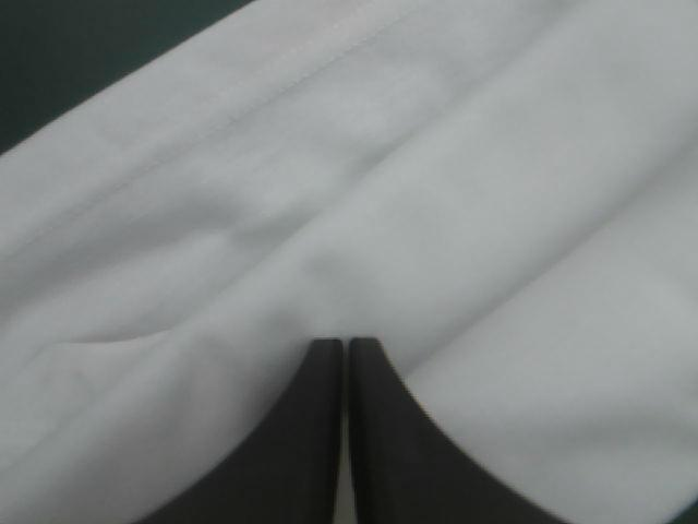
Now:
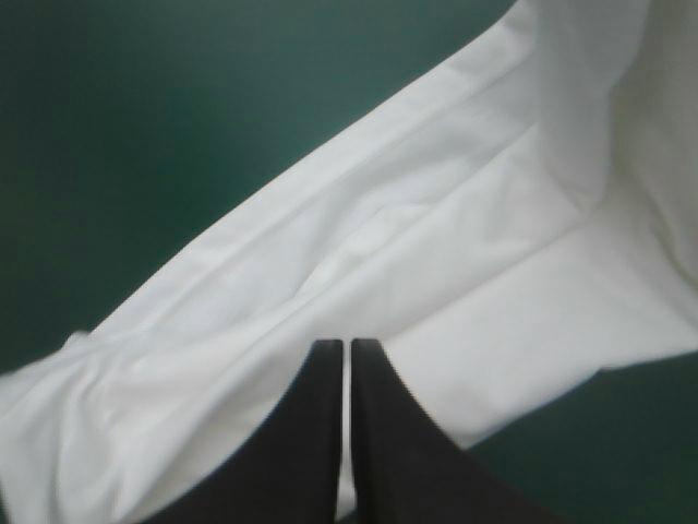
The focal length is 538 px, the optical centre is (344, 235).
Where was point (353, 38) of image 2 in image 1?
out of view
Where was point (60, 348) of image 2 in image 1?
out of view
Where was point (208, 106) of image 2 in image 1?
out of view
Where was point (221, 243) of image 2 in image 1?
out of view
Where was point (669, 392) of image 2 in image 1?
out of view
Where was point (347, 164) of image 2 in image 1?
out of view
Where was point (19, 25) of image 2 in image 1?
out of view
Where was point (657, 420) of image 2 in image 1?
out of view
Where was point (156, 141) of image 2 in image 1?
out of view
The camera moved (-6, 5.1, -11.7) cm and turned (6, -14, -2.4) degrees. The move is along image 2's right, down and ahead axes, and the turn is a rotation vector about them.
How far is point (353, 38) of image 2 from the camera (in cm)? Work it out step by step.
Match in image 1: out of view, so can't triangulate
Depth ≈ 26.8 cm
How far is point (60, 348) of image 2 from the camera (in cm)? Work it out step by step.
Match in image 1: out of view, so can't triangulate
Depth ≈ 28.2 cm
